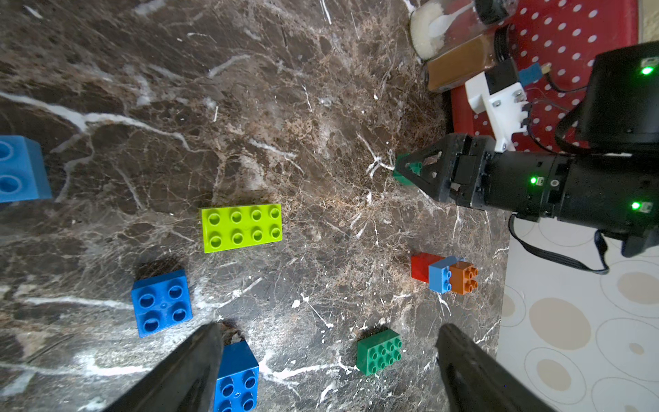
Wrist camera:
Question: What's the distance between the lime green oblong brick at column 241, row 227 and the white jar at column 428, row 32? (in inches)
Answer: They're about 13.7 inches apart.

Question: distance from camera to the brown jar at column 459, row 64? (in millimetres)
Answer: About 318 millimetres.

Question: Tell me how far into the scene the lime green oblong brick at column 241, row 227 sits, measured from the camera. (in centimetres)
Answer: Maybe 18.7 centimetres.

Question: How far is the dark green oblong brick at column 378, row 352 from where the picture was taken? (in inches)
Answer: 11.5 inches or so.

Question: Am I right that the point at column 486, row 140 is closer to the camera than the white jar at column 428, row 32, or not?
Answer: Yes

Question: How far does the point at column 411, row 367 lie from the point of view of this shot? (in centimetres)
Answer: It's about 37.0 centimetres away.

